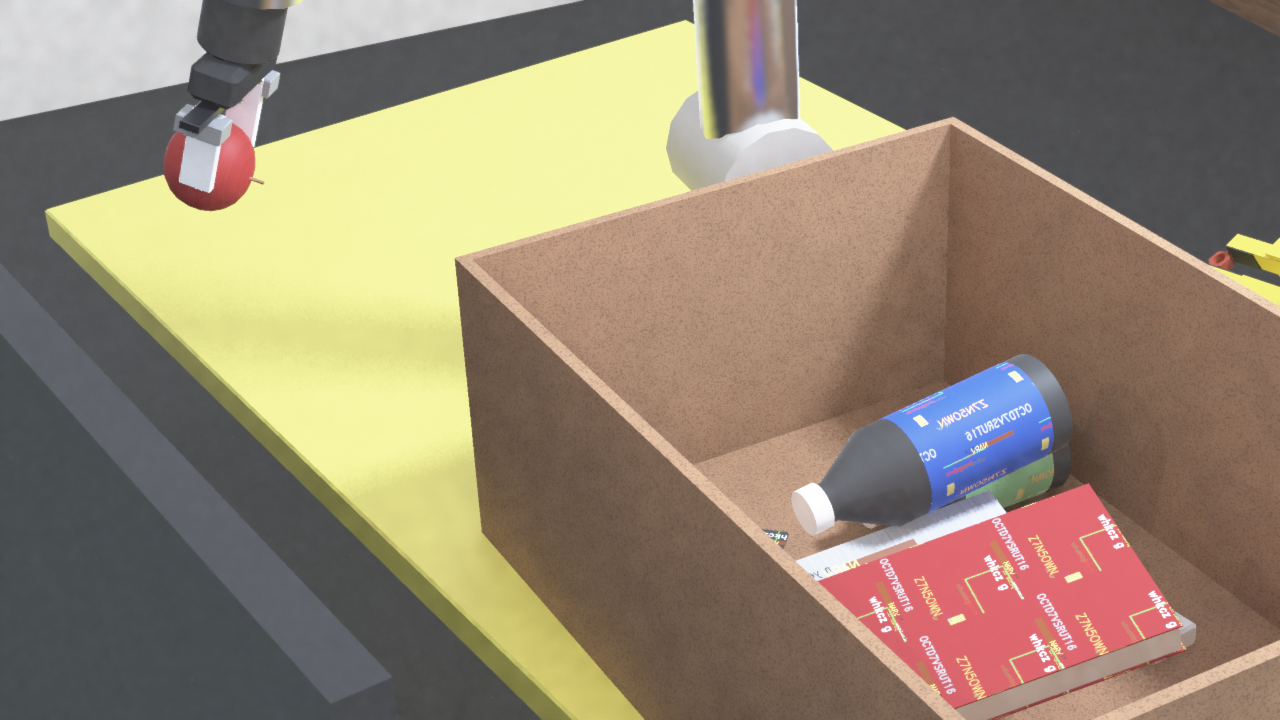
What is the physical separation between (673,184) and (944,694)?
894 mm

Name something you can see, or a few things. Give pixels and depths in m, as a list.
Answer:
- bottle (941, 448): 1.383 m
- book (1016, 606): 1.276 m

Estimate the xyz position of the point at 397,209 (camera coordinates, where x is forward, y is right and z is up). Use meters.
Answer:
(2.030, -0.222, 0.138)

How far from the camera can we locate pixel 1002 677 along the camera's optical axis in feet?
4.056

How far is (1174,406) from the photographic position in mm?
1465

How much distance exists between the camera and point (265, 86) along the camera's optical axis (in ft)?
4.911

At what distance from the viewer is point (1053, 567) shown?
1293 mm

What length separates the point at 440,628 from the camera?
115.24 inches

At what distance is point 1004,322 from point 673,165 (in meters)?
0.277

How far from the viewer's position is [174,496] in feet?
2.380

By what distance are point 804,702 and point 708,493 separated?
0.410 feet

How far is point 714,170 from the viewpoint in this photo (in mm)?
1610

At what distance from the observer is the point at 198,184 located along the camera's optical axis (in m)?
1.461

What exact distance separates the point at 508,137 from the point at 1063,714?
98.0 cm

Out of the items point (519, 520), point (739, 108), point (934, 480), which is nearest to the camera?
point (934, 480)

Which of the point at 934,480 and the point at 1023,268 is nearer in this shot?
the point at 934,480

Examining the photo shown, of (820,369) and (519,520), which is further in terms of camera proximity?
(820,369)

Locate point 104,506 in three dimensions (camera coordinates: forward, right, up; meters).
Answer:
(0.777, -0.188, -0.051)
